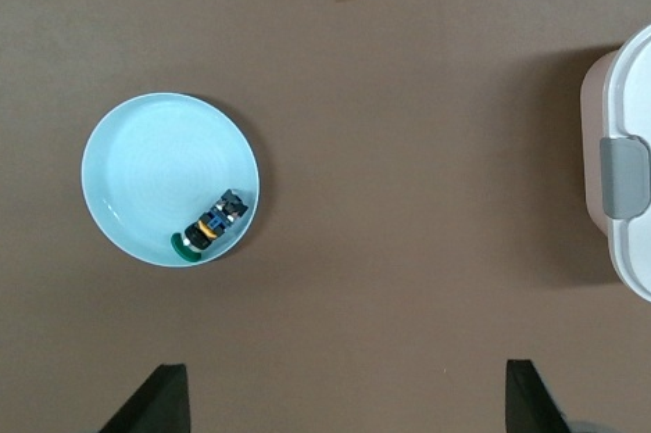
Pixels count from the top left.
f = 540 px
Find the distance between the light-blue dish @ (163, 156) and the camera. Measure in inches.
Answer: It's roughly 22.3 inches from the lens.
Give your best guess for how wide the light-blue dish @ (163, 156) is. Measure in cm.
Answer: Around 18.4 centimeters, I'd say.
